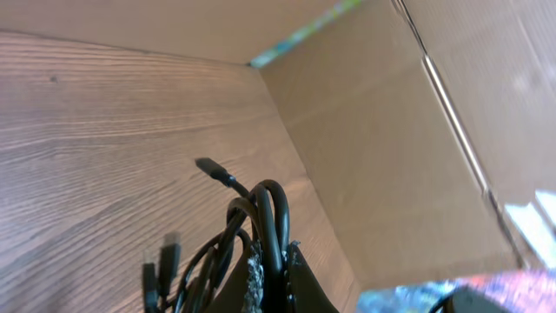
The z-distance from the camera to pixel (337, 91) is 83.1 centimeters.
The image puts pixel (475, 220) at a depth of 75.1 centimeters.
Pixel (173, 16) sits 48.9 centimeters from the camera.
The straight-line distance between pixel (173, 16) and pixel (475, 220) is 86.4 centimeters.
From the viewpoint of this photo, pixel (307, 111) is 88.5 centimeters away.
The image puts pixel (459, 226) at a depth of 77.1 centimeters.
